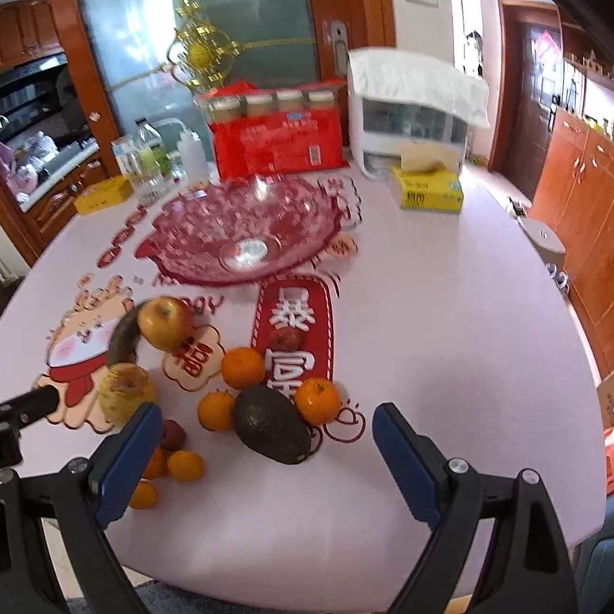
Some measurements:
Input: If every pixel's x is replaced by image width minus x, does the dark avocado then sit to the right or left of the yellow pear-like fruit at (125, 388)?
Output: left
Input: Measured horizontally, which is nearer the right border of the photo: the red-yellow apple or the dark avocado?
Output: the dark avocado
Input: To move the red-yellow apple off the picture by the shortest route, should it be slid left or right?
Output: left
